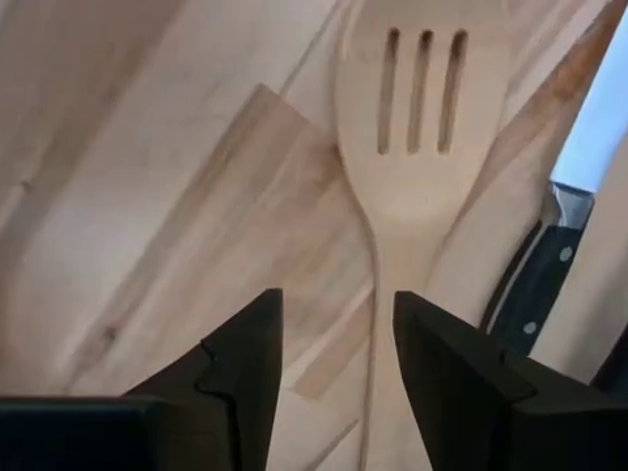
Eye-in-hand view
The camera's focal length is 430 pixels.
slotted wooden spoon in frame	Yes
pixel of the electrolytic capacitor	Not found
